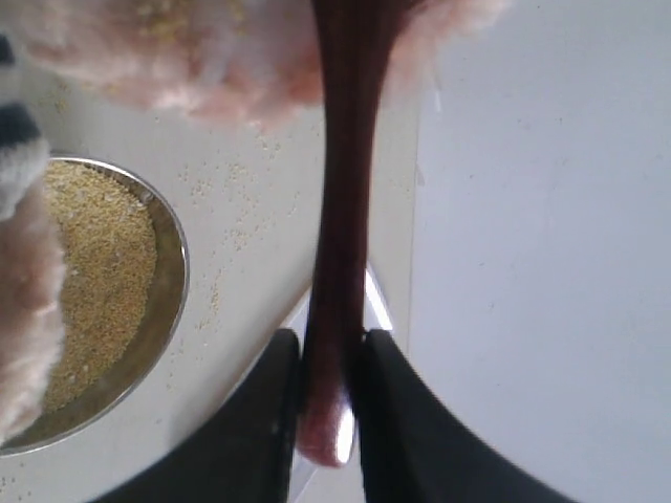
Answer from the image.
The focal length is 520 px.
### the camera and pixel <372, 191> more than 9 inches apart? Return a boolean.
true

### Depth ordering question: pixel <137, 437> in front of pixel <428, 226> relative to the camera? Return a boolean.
true

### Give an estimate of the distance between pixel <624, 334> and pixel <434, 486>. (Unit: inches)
20.0

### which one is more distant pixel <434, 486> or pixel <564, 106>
pixel <564, 106>

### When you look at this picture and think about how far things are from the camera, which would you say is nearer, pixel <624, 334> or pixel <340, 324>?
pixel <340, 324>

